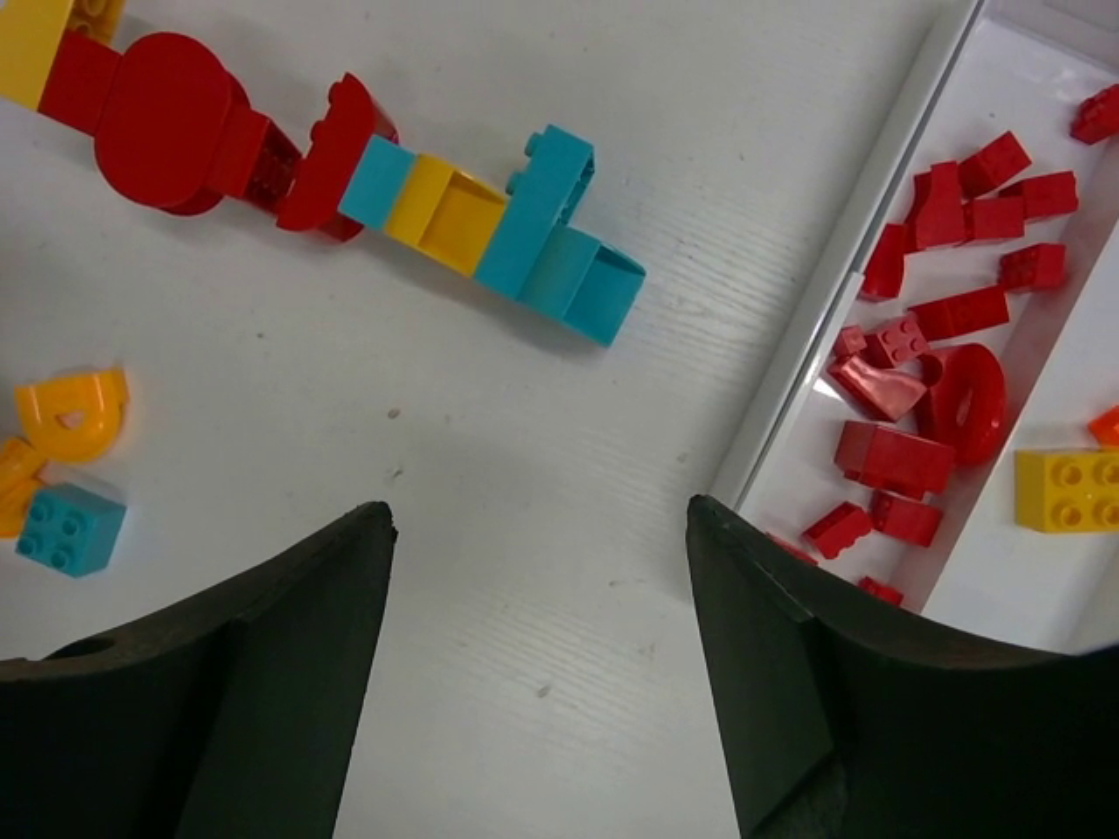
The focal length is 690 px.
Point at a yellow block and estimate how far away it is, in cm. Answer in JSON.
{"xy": [444, 217], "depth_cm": 24.7}
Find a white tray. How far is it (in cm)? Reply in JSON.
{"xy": [1011, 65], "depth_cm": 27.6}
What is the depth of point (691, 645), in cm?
30.9
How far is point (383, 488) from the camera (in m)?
0.31
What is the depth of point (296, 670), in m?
0.10
